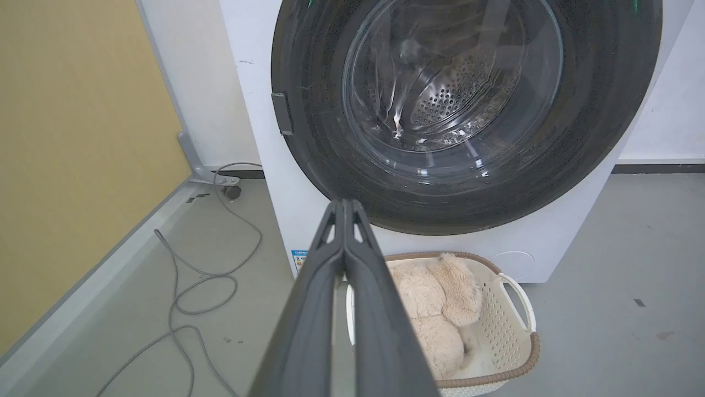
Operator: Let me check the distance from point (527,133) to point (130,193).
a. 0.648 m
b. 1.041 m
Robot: b
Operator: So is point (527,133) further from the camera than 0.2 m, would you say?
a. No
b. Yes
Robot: b
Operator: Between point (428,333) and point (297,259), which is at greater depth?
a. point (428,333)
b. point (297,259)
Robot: b
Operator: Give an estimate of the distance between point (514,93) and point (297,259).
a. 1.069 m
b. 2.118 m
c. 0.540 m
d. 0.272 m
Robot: c
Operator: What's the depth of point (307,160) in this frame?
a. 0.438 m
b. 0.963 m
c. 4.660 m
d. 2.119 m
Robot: a
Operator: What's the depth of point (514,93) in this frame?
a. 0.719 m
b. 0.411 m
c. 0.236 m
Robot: b
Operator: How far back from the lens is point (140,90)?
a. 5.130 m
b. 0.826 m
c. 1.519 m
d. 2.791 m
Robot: b
